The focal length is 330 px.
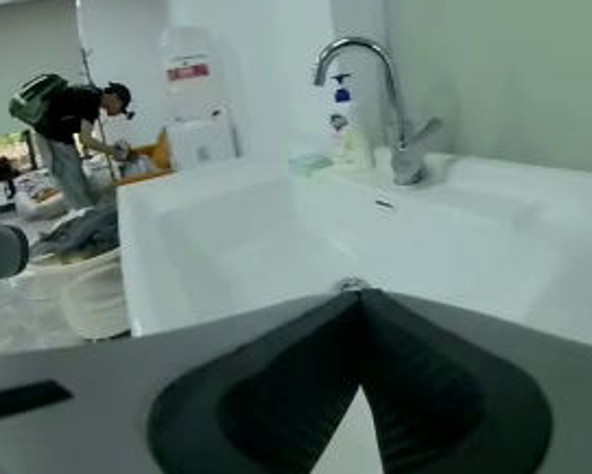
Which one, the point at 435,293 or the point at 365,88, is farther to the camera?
the point at 365,88

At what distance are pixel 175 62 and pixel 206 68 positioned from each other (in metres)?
0.158

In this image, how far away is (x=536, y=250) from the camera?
0.331m

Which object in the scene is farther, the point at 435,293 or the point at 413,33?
the point at 413,33

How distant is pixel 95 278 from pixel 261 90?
1027 millimetres

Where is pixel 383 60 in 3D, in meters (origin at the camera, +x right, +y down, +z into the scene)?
(0.137, -0.282, 0.465)

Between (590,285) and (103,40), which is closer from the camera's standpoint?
(590,285)

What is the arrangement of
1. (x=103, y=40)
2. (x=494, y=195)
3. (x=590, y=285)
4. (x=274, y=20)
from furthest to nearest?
(x=103, y=40)
(x=274, y=20)
(x=494, y=195)
(x=590, y=285)

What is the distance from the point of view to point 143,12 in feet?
11.732

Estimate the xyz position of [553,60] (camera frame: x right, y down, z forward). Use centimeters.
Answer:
(43.1, -27.3, 38.9)

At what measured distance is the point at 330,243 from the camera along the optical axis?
0.698 meters

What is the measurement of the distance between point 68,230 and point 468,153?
163.6 centimetres

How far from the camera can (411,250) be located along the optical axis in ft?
1.700

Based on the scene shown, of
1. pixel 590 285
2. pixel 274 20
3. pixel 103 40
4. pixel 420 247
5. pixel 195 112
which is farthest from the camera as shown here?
pixel 103 40

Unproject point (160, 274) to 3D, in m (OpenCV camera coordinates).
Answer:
(-0.165, 0.050, 0.417)

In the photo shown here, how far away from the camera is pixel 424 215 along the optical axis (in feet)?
1.579

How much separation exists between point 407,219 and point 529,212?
189 millimetres

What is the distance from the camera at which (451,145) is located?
0.659 m

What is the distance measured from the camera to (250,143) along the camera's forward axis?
1477 mm

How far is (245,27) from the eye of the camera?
44.91 inches

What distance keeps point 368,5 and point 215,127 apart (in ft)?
3.745

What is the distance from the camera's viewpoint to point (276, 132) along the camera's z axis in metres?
1.152

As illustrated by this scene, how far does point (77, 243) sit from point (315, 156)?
117.9 centimetres
